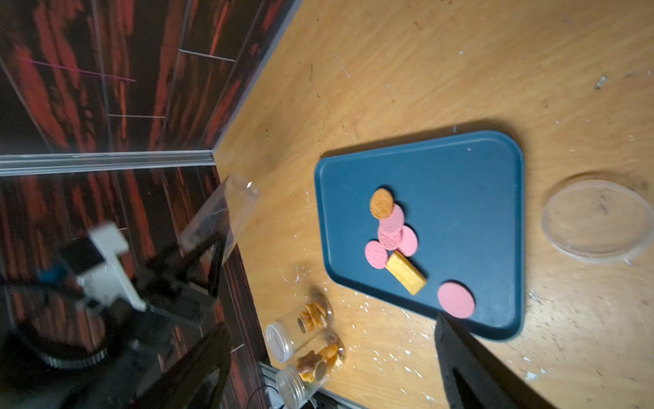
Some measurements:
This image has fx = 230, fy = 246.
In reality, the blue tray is 30.4cm wide.
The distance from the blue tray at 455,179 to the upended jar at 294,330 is 36.1cm.
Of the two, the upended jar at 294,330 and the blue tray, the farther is the upended jar.
